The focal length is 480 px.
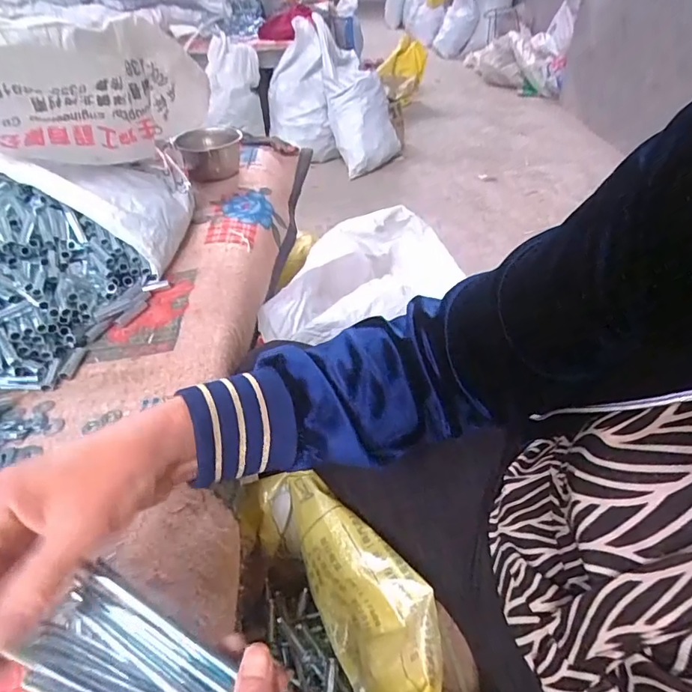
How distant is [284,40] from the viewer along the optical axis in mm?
2368

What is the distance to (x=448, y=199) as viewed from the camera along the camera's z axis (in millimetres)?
1908

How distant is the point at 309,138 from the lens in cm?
234.1

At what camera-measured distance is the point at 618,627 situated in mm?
235

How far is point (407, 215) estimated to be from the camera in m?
0.813

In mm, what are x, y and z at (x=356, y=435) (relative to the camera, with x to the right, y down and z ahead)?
(7, 62, 332)

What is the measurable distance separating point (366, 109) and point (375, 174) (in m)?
0.274

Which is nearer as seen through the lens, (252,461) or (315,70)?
(252,461)

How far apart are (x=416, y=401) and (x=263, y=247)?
443 mm

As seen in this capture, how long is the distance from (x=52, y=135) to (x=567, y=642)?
2.319 feet

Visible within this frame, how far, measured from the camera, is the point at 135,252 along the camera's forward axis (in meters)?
0.592

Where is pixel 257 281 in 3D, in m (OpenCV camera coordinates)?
(-0.119, -0.086, 0.644)

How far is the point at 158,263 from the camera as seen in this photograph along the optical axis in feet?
2.010

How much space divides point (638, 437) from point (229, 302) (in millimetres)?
451

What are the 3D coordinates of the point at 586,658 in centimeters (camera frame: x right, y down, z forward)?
(13.0, 16.9, 26.0)

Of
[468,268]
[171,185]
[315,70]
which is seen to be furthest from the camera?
[315,70]

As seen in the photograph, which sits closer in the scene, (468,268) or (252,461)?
(252,461)

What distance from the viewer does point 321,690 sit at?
1.538ft

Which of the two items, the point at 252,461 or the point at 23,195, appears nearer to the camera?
the point at 252,461

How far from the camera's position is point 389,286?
679 millimetres

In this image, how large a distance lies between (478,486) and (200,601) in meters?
0.267

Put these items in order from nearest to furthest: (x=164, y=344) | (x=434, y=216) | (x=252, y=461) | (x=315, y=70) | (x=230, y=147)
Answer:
1. (x=252, y=461)
2. (x=164, y=344)
3. (x=230, y=147)
4. (x=434, y=216)
5. (x=315, y=70)

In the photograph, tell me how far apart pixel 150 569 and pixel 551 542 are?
0.278 metres
